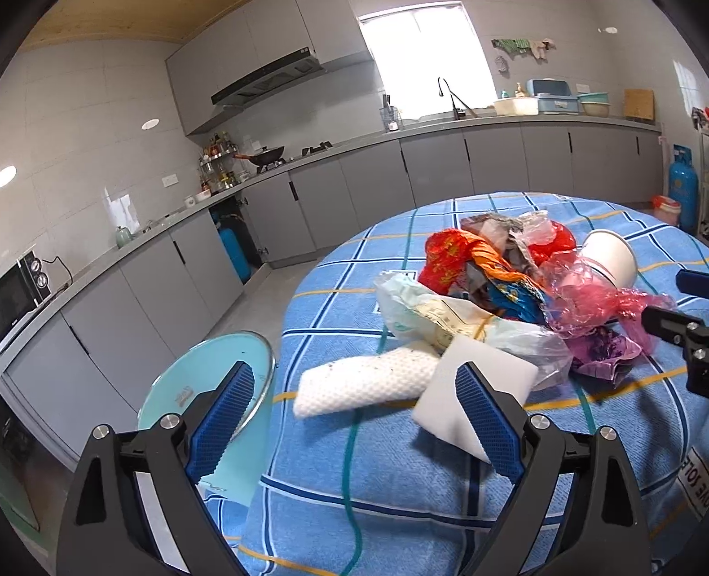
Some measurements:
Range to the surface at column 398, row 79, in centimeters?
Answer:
179.9cm
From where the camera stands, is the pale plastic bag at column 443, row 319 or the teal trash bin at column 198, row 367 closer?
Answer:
the pale plastic bag
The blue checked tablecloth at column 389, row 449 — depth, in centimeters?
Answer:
14.7cm
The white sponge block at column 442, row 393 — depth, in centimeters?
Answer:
13.4cm
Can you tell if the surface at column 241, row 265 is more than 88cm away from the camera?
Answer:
yes
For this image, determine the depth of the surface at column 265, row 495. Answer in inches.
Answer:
6.6in
